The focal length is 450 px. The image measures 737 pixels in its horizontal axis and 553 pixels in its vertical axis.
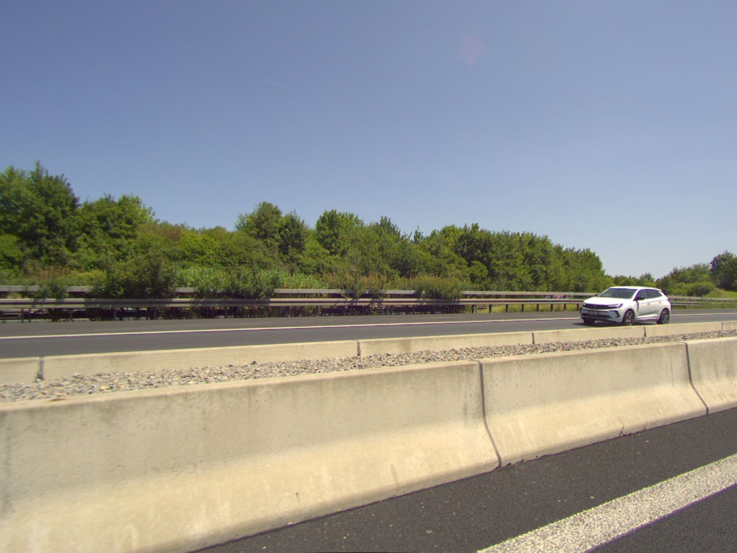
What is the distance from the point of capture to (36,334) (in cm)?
1100

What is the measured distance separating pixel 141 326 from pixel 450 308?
52.1 feet

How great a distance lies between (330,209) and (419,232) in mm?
17322

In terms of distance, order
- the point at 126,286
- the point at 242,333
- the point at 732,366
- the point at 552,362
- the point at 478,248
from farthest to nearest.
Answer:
1. the point at 478,248
2. the point at 126,286
3. the point at 242,333
4. the point at 732,366
5. the point at 552,362

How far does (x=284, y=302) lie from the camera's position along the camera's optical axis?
1938cm

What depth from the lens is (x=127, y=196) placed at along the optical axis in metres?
41.5

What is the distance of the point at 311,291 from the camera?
67.7ft

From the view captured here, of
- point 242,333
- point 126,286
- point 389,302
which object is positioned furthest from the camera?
point 389,302

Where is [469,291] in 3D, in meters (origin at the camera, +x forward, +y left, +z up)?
(25.05, -5.53, -0.82)

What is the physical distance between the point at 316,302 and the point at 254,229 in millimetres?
29356

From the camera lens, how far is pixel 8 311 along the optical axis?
54.6 ft

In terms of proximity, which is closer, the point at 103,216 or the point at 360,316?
the point at 360,316

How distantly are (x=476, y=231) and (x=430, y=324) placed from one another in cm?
5587

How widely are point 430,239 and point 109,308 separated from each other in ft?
173

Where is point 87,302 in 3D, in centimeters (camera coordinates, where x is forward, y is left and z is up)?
(1541, 962, -88)

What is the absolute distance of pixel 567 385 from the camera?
4485 millimetres

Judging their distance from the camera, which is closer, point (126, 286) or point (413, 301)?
point (126, 286)

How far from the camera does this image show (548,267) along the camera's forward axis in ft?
263

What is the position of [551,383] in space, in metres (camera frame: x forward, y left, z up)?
(4.35, -1.75, -0.99)

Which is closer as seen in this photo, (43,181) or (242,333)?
(242,333)

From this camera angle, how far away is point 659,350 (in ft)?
17.8

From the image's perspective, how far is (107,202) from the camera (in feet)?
130

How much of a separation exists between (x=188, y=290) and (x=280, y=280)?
147 inches
